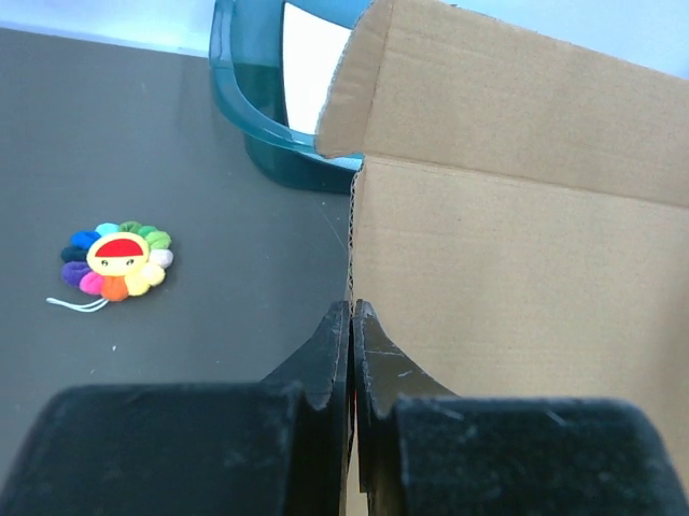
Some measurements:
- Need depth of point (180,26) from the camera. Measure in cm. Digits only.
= 46
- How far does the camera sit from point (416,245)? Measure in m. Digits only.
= 0.19
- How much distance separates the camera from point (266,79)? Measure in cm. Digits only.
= 42
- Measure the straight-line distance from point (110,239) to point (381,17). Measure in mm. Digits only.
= 246
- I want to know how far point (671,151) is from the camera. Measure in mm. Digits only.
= 210
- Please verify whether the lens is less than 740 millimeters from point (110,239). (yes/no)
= Yes
